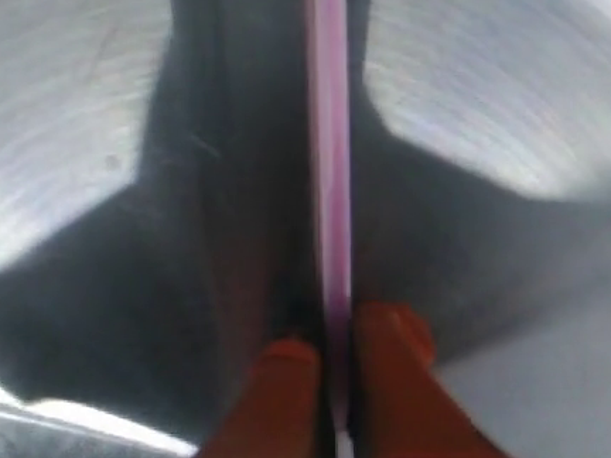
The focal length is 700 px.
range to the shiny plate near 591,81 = 101 millimeters
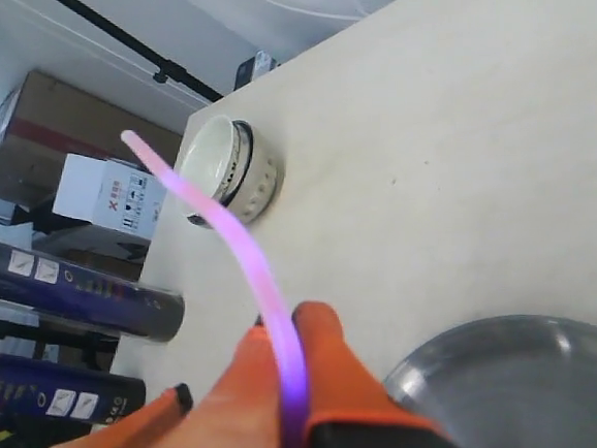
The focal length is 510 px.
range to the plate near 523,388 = 301 millimeters
